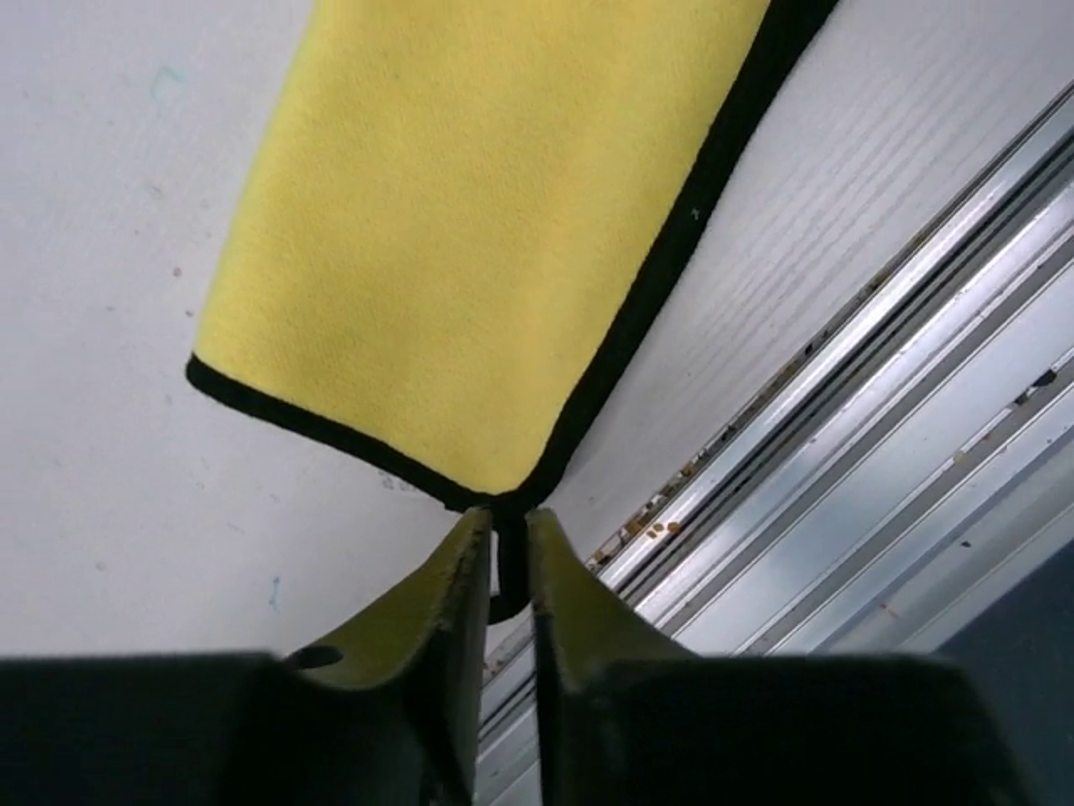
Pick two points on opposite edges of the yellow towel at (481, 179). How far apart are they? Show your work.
Actual size ≈ 14.0 cm
Edges: (284, 89), (681, 271)
Size in pixels = √((681 − 284)² + (271 − 89)²) = 437 px
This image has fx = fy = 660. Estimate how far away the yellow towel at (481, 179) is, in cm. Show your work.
Distance from the camera = focal length × actual size / size in pixels = 660 × 14.0 / 437 = 21.1 cm
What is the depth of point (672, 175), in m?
0.20
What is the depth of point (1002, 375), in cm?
21.0
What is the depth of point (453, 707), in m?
0.09
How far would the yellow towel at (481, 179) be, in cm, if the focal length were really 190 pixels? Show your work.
Distance from the camera = focal length × actual size / size in pixels = 190 × 14.0 / 437 = 6.1 cm
